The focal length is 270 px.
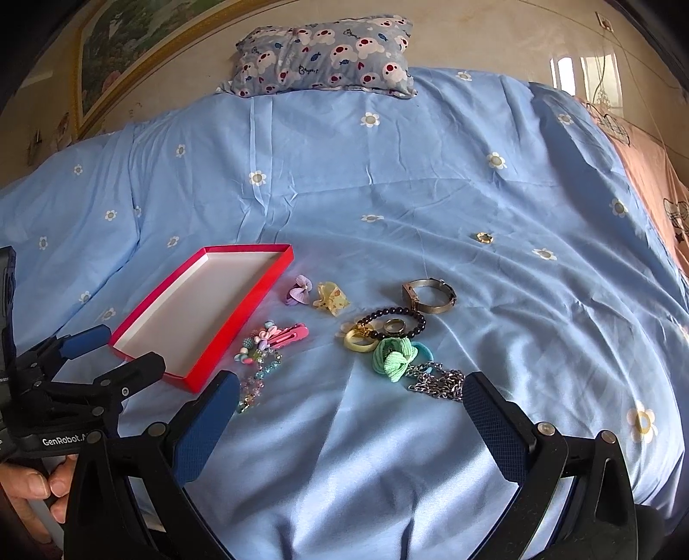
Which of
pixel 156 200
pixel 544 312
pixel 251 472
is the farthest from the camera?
pixel 156 200

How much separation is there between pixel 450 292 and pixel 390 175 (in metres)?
0.384

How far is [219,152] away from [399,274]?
0.618m

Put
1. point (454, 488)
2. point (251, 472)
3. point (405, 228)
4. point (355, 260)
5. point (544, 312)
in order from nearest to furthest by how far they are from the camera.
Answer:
point (454, 488), point (251, 472), point (544, 312), point (355, 260), point (405, 228)

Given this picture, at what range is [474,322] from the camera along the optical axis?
0.258 meters

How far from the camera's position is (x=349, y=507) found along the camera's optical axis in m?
0.130

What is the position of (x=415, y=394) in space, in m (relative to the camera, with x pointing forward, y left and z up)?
(0.202, -0.053, -0.081)

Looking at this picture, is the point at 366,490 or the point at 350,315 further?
the point at 350,315

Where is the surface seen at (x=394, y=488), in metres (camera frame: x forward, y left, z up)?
(0.136, -0.029, -0.124)

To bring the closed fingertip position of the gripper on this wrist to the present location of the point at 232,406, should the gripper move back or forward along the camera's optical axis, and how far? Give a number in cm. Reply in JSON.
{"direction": "back", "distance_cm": 3.6}

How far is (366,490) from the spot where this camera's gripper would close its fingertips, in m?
0.092

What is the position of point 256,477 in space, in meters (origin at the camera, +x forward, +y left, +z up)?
(0.150, 0.067, -0.131)

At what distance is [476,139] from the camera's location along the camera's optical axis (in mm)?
499

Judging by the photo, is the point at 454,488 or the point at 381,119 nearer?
the point at 454,488

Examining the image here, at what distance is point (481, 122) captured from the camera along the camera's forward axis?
19.48 inches

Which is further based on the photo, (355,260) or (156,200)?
(156,200)

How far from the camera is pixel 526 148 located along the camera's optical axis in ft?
1.567

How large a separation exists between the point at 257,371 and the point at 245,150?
2.012 ft

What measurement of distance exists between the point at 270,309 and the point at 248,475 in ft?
0.725

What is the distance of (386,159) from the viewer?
1.875ft

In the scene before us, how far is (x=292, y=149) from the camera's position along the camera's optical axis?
23.76 inches

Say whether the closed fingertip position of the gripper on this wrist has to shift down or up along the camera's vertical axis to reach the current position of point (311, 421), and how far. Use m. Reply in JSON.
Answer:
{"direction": "down", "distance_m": 0.060}

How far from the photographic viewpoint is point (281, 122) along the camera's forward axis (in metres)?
0.588

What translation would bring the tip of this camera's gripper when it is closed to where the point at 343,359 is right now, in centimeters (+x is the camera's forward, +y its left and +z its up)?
(11.7, 0.7, -2.3)

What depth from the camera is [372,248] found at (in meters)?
0.405

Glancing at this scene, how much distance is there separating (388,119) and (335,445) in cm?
68.4

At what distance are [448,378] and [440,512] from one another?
11.3 centimetres
